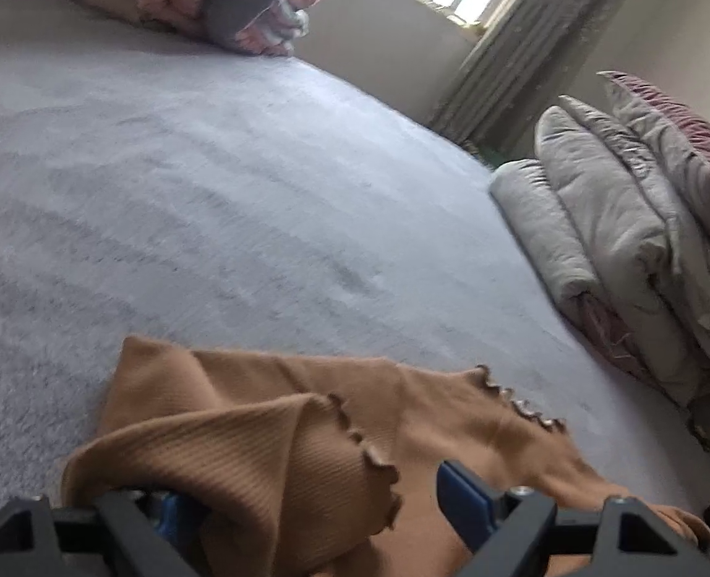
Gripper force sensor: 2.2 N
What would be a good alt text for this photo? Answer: A brown ribbed garment with wavy edges lies on a bed in front of a robot gripper.
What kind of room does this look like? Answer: a bedroom
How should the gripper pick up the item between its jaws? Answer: Pinch the fabric gently and lift slowly.
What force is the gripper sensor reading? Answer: The gripper force sensor reads 2.2 N.
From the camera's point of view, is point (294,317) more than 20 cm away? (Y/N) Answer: Y
